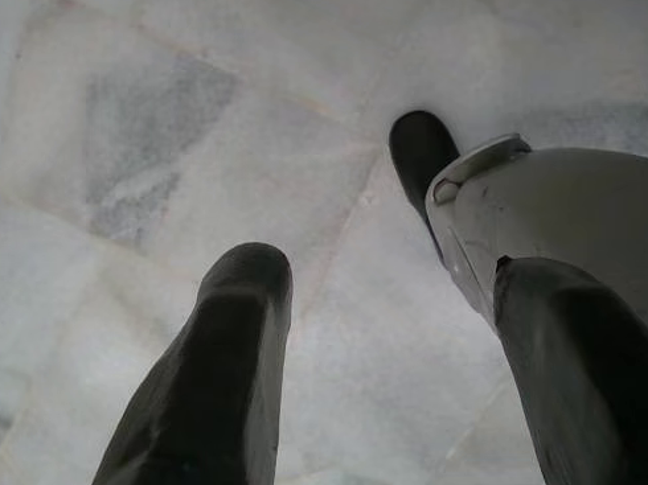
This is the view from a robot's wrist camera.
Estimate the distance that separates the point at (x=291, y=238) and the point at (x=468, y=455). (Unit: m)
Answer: 0.356 meters.
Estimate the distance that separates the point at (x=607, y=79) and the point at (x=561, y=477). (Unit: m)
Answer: 0.593 meters.
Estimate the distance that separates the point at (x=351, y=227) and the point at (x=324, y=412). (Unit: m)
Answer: 0.244 meters.
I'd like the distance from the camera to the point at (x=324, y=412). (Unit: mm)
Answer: 690 millimeters.
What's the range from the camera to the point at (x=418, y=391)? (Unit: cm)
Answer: 66.6 centimeters.
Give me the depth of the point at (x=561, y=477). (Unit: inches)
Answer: 3.0 inches.
